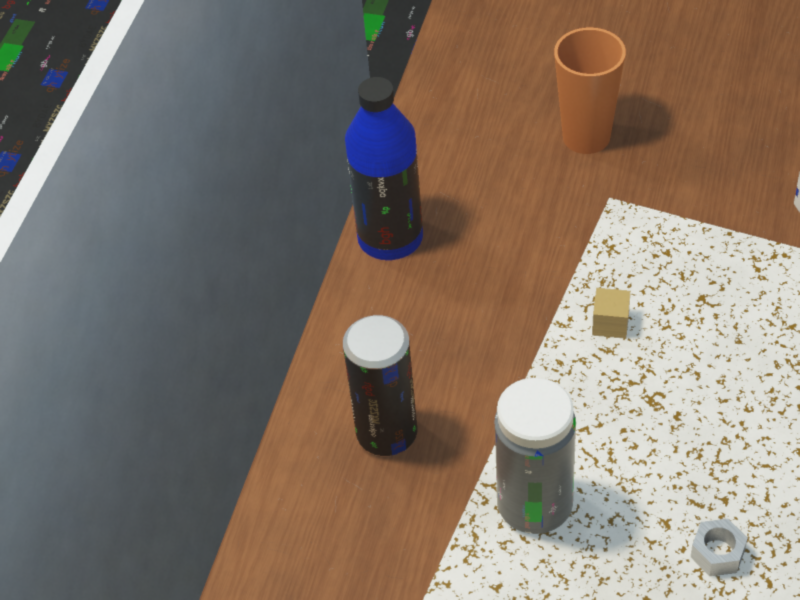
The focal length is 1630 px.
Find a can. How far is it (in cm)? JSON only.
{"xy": [381, 385], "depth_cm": 129.8}
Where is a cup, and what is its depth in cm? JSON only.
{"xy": [588, 91], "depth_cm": 151.4}
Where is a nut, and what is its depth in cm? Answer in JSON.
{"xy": [725, 535], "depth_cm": 130.0}
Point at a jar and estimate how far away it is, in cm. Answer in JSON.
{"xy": [535, 455], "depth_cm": 122.8}
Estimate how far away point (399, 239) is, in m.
1.500
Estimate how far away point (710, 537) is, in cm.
130.4
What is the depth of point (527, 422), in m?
1.224
